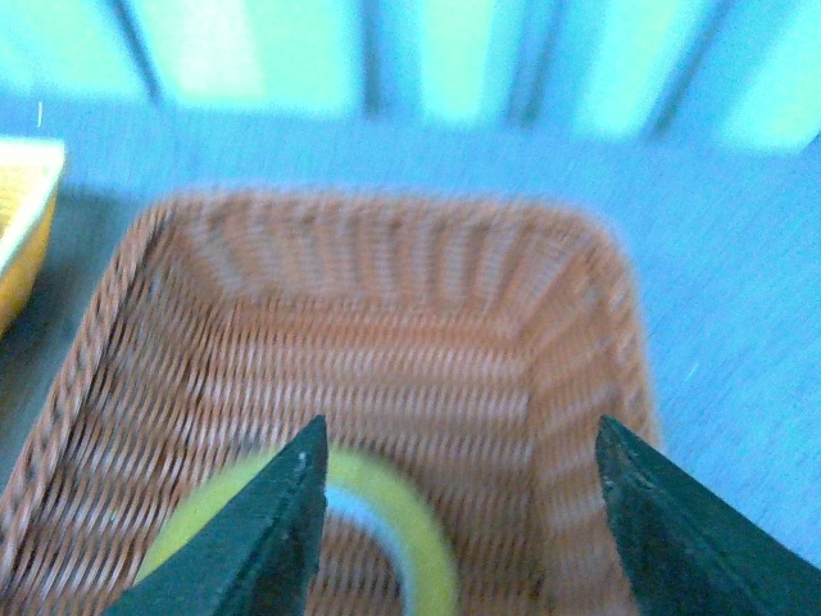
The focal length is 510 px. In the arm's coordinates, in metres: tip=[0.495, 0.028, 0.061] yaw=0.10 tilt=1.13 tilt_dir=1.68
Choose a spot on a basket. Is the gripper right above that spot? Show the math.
Basket: at (459, 336)
Going straight down, the gripper lands at: (436, 531)
Gap right in the image ≈ 0.016 m
Gap up in the image ≈ 0.110 m
Image right, in the arm's axes = (cos(yaw), sin(yaw)) = (cos(0.10), sin(0.10)) = (0.995, 0.100)
Image up, in the arm's axes = (-sin(yaw), cos(yaw)) = (-0.100, 0.995)
Move = gap right × image right + gap up × image up = 0.016 × (0.995, 0.100) + 0.110 × (-0.100, 0.995) = (0.005, 0.111) m
New position = tip + move = (0.495, 0.028) + (0.005, 0.111) = (0.500, 0.139) m
Distance to move = √(0.005² + 0.111²) = 0.111 m
Lined up (within 0.02 m)? 0.111 ≥ 0.02, so no
